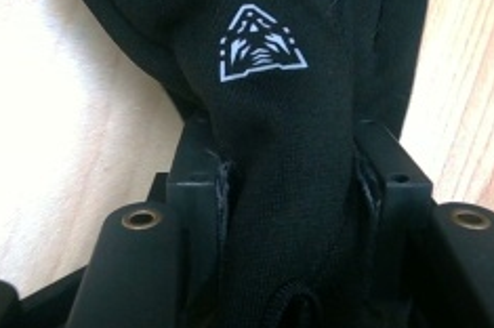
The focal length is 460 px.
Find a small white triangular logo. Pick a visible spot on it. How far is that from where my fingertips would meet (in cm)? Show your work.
Where the fingertips would meet: pixel (291, 166), depth ≈ 11.2 cm
Small white triangular logo: pixel (257, 45), depth ≈ 8.8 cm
Forward = object depth - fingertip depth = 8.8 - 11.2 = -2.4 cm
Right of the fingertips ≈ -0.8 cm
Down from the fingertips ≈ -2.4 cm
Total distance = sqrt(forward^2 + right^2 + down^2) = sqrt((-2.4)^2 + (-0.8)^2 + (-2.4)^2) = 3.5 cm
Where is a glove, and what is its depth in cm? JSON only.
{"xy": [257, 3], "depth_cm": 9.0}
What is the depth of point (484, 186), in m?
0.131
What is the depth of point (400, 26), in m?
0.122
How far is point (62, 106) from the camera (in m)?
0.116
